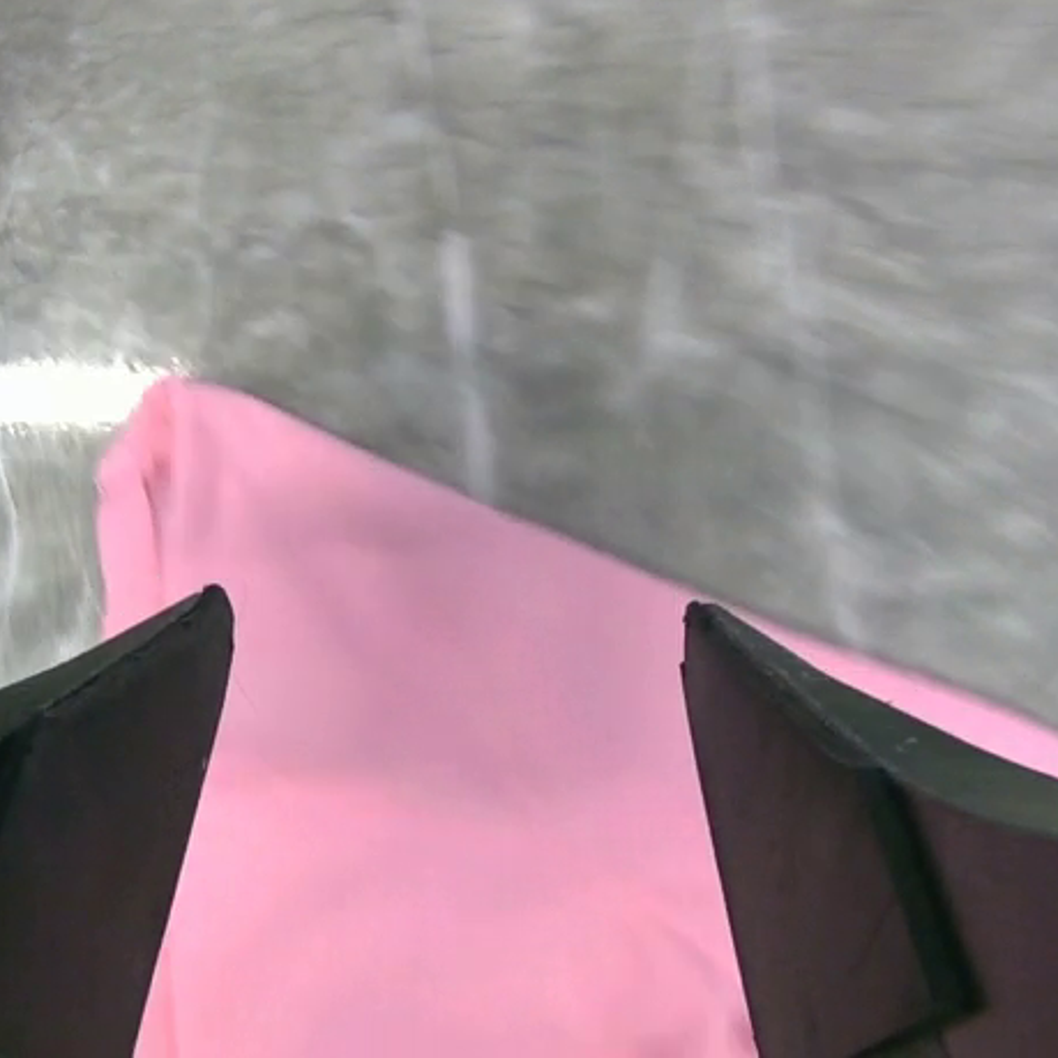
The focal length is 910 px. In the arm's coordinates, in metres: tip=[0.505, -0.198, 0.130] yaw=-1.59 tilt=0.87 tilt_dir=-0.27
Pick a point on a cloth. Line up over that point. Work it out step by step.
Cloth: pixel (450, 856)
Going straight down, the gripper lands at: (364, 557)
Offset right in the picture: about 0.027 m
Offset up in the picture: about -0.090 m
Picture right, in the arm's axes = (cos(yaw), sin(yaw)) = (cos(-1.59), sin(-1.59)) = (-0.019, -1.000)
Picture up, in the arm's axes = (-sin(yaw), cos(yaw)) = (1.000, -0.019)
Move = offset right * picture right + offset up * picture up = 0.027 * (-0.019, -1.000) + (-0.090) * (1.000, -0.019) = (-0.091, -0.025) m
Target = tip + move = (0.505, -0.198) + (-0.091, -0.025) = (0.414, -0.223) m
Length of the move = sqrt((-0.091)^2 + (-0.025)^2) = 0.094 m
Lined up already (within 0.02 m)? 0.094 >= 0.02, so no
